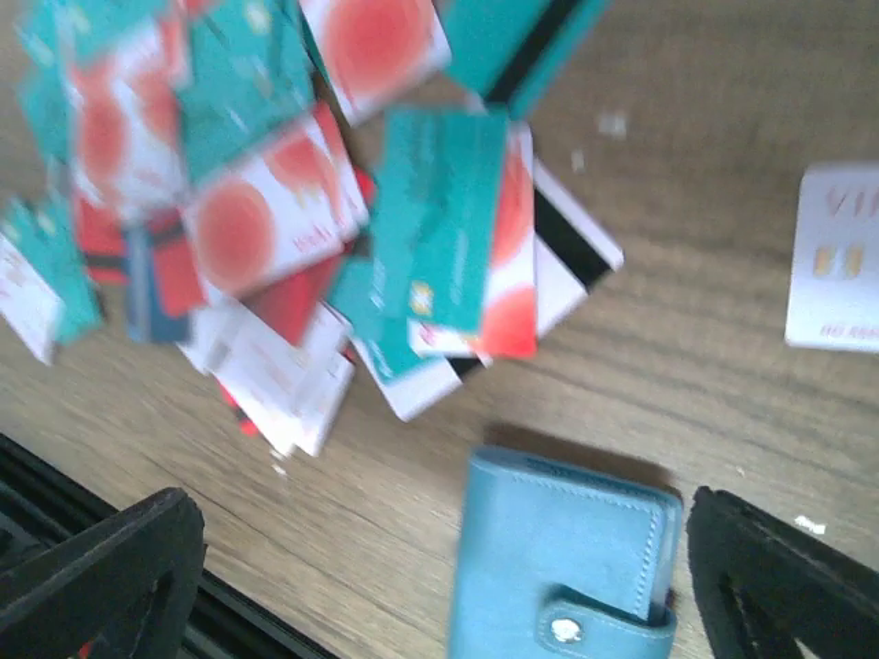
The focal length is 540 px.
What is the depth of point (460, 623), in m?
0.212
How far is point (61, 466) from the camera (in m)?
0.363
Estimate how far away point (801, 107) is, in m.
0.158
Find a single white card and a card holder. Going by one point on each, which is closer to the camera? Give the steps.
Single white card: pixel (831, 262), depth ≈ 15.9 cm
Card holder: pixel (563, 563), depth ≈ 19.0 cm
Comparison: 15.9 < 19.0
Closer to the camera: single white card
